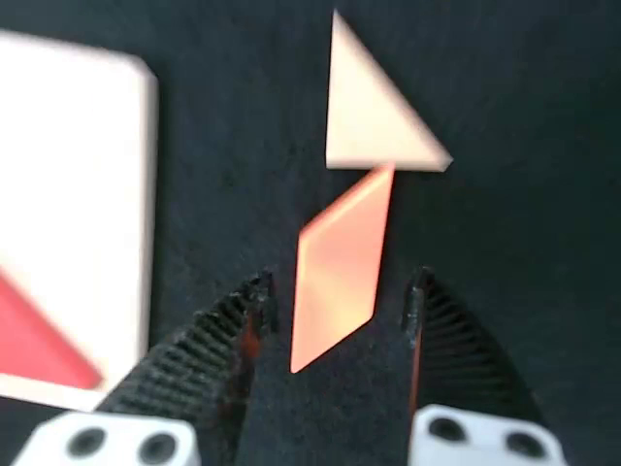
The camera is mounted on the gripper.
Query: How far away from the viewer does the pale triangle at (375, 108) sit?
Result: Looks like 128 mm.
Query: What is the depth value of pixel (26, 85)?
Result: Estimated at 133 mm.
Query: Estimate the distance between the camera and pixel (324, 91).
Result: 133 mm.
Query: Along the viewing direction, how far away is pixel (62, 162)?
Result: Somewhere near 141 mm.
Query: Need to know if pixel (377, 354) is further from the camera than pixel (421, 272).
Result: yes
Query: I'd like the distance from the camera to pixel (582, 276).
Result: Pixel (582, 276) sits about 150 mm away.
Query: Tell me how far into the scene pixel (68, 314) sits, measured from the camera.
Result: The depth is 159 mm.
